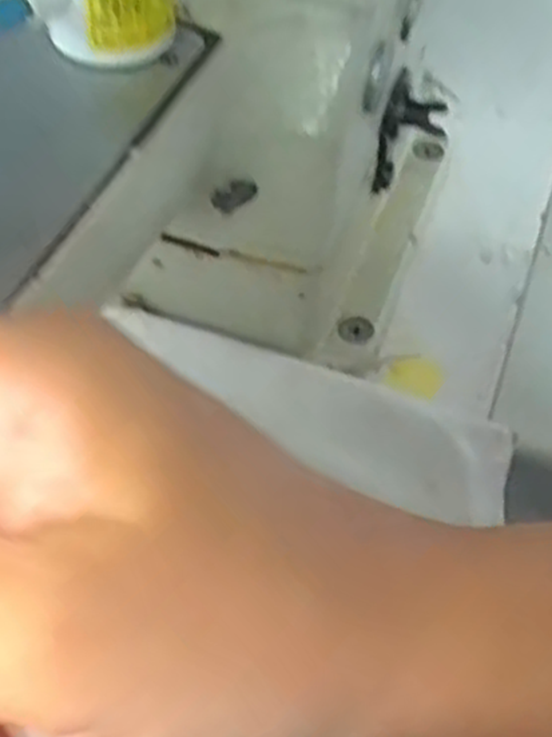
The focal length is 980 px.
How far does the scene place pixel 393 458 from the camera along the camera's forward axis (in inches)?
13.99

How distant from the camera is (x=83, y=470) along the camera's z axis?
6.20 inches

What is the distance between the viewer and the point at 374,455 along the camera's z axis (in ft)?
1.165

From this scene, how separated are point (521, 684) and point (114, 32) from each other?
194 millimetres

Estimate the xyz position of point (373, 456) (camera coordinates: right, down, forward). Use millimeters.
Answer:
(35, 32, 354)

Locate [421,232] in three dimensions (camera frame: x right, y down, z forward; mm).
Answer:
(67, -63, 450)

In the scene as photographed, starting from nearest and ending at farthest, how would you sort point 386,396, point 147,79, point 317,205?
point 147,79, point 317,205, point 386,396

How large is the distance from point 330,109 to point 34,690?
0.221 metres

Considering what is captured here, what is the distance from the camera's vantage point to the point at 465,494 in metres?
0.354

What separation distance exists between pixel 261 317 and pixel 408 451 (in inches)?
3.06

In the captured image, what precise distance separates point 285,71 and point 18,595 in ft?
0.675

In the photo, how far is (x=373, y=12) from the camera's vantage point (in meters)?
0.308

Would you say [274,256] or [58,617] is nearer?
[58,617]

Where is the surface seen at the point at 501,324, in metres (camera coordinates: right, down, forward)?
(0.101, -0.020, 0.434)

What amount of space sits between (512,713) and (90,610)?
85 mm

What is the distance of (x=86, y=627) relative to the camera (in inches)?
5.62

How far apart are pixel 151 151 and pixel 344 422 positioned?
136 mm

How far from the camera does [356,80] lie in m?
0.320

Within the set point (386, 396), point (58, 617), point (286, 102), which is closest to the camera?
point (58, 617)

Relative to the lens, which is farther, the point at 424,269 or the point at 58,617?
the point at 424,269

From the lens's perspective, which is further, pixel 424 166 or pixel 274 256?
pixel 424 166

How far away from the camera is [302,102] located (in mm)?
308

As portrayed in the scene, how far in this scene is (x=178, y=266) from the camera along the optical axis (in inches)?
14.94
